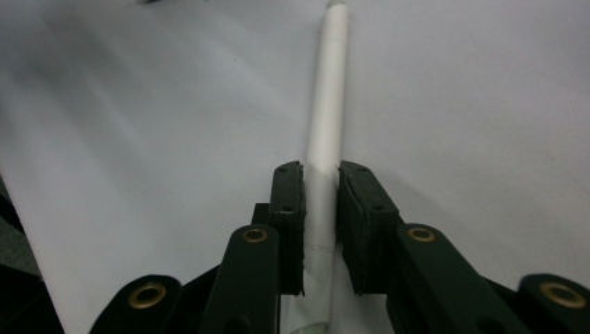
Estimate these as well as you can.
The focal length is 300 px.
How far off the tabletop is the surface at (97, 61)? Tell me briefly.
Its height is 0.0 inches.
